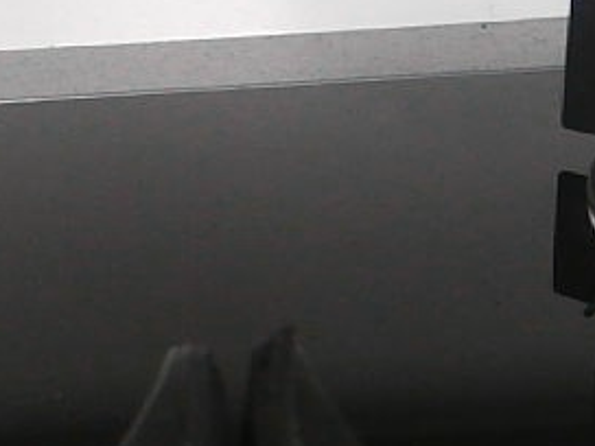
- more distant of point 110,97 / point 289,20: point 289,20
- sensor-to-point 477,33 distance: 53.9 centimetres
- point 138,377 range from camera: 28.8 centimetres
